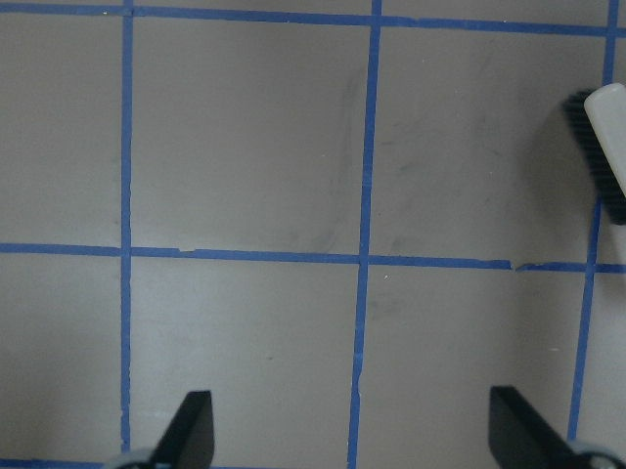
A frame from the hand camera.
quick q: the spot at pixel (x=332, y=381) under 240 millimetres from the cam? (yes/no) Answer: no
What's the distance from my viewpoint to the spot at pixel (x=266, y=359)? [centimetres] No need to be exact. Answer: about 48 centimetres
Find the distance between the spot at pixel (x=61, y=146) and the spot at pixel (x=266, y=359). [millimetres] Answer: about 301 millimetres
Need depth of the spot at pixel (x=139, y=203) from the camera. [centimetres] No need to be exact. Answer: about 46 centimetres
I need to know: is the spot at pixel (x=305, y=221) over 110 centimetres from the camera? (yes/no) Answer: no
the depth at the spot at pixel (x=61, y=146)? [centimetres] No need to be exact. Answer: about 45 centimetres
